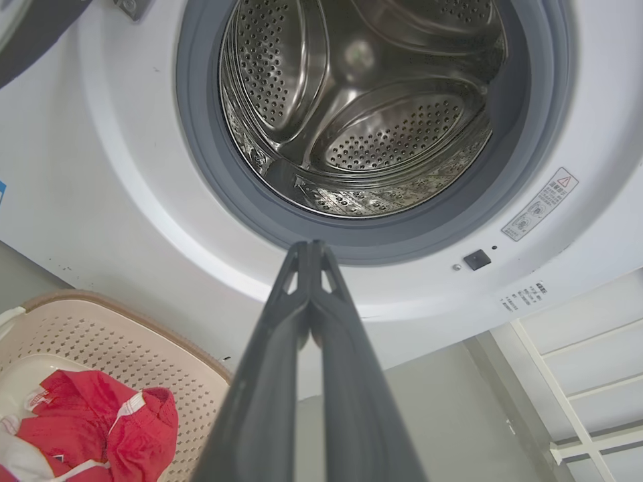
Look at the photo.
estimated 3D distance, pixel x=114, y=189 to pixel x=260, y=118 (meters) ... 0.408
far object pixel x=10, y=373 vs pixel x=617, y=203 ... pixel x=10, y=373
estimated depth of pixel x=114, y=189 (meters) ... 0.354
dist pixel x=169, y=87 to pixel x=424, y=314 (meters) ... 0.375
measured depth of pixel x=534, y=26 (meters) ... 0.239
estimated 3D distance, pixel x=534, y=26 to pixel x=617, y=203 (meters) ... 0.178
